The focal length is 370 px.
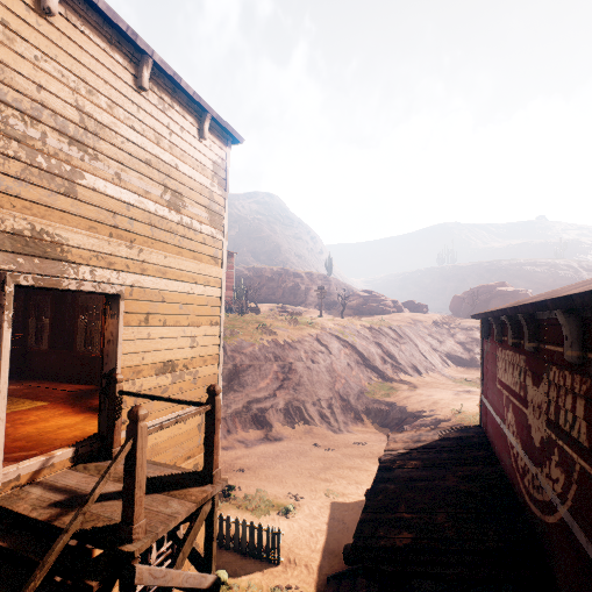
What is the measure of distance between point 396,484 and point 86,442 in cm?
547

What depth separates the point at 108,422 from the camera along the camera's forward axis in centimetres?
506

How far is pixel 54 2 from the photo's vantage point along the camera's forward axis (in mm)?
4407

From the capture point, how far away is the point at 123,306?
215 inches

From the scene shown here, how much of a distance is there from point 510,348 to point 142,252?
6.45 m

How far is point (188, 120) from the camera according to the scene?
7.20m

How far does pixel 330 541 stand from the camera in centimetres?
1153

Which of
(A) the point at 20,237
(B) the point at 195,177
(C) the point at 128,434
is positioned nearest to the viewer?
(C) the point at 128,434

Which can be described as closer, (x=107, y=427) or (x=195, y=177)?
(x=107, y=427)

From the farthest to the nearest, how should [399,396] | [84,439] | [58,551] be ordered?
[399,396], [84,439], [58,551]

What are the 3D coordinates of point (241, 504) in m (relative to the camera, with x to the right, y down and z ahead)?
(-2.00, 7.52, 13.21)

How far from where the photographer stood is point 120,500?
3.92m

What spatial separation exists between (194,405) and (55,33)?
16.5 ft

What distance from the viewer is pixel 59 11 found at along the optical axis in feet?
15.1

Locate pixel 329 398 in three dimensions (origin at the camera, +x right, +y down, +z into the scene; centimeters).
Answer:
(225, 710, 2585)

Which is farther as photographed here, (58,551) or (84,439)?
(84,439)

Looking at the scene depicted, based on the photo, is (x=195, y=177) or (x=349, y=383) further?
(x=349, y=383)

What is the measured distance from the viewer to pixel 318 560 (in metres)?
10.7

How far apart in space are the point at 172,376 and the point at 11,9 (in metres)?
5.54

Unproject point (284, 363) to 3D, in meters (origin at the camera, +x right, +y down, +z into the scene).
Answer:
(-0.89, 4.75, 26.03)

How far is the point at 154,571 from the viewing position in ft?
11.0

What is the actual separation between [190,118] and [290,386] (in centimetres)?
2025

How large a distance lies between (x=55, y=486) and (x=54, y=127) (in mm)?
4381
